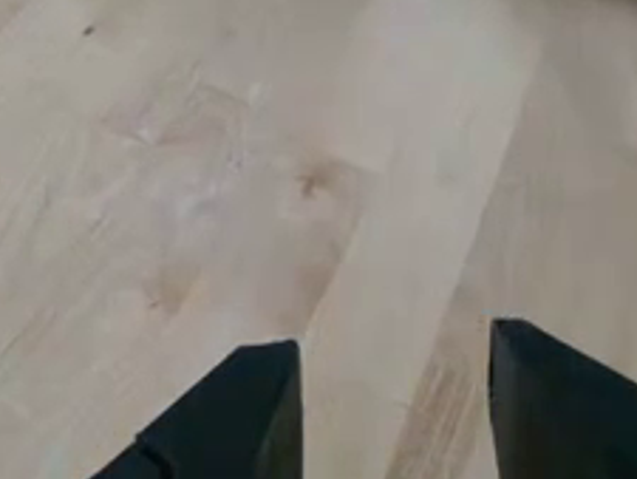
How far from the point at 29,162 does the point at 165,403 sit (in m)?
0.12

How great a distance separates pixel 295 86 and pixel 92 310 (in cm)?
14.8

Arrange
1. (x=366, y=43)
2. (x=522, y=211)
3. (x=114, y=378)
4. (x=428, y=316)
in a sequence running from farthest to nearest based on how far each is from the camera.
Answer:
(x=366, y=43)
(x=522, y=211)
(x=428, y=316)
(x=114, y=378)

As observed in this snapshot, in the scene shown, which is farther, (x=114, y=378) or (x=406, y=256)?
(x=406, y=256)

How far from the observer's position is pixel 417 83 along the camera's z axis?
1.441 ft

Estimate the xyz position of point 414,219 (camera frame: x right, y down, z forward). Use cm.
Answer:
(4.1, -0.9, 39.3)

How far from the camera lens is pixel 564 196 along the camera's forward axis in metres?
0.41

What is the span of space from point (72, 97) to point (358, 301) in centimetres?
15.6

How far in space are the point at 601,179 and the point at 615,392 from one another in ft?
1.16

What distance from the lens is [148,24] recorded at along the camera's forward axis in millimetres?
434

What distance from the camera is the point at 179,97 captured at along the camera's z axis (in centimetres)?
41.1

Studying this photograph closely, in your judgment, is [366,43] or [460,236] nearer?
[460,236]

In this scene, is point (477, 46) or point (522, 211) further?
point (477, 46)

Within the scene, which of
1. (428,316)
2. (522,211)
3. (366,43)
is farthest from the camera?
(366,43)

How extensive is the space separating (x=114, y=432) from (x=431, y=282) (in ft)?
0.45

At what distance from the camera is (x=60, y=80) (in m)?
0.41

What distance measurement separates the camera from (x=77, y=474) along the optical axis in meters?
0.31

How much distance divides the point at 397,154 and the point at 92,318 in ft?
0.51

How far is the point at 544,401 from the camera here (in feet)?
0.28

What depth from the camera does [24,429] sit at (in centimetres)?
31.5

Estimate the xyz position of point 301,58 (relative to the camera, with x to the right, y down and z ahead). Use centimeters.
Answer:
(-0.8, -8.7, 43.7)

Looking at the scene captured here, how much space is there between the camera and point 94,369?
331mm

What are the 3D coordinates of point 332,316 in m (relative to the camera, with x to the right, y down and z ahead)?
(0.005, 0.029, 0.359)
